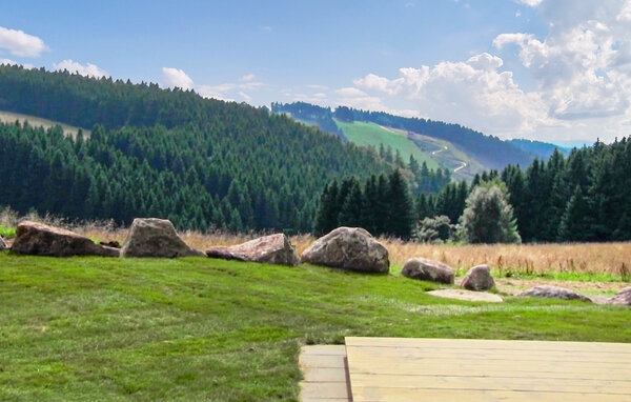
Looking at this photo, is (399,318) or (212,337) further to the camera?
(399,318)

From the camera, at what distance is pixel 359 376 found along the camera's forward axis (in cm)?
405

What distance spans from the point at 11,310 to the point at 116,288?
1.63 meters

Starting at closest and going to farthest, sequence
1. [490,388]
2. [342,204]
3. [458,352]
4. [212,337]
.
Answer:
[490,388] < [458,352] < [212,337] < [342,204]

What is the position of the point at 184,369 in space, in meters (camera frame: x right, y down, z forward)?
(-1.29, 1.66, 4.91)

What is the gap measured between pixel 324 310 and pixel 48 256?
5.94 m

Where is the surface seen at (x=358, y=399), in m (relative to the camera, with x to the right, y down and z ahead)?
(0.31, 1.43, 3.60)

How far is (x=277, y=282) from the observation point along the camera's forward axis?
960 cm

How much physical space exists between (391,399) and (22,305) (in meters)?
5.49

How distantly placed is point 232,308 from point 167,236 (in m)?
4.31

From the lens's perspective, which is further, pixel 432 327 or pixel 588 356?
pixel 432 327

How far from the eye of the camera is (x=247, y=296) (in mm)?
8227

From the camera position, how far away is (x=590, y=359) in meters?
4.71

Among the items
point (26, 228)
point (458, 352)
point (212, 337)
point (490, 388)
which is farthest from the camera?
point (26, 228)

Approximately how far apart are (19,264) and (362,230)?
7602 mm

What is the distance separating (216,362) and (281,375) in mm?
754

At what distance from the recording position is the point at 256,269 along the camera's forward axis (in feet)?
34.4

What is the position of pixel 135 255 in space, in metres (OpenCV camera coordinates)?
(-3.90, 1.17, 10.80)

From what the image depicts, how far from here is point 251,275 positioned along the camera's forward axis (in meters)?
10.0

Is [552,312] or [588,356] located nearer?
[588,356]

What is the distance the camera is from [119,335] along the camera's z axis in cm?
588

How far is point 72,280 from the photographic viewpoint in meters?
8.16

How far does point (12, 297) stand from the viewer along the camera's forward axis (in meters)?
7.07
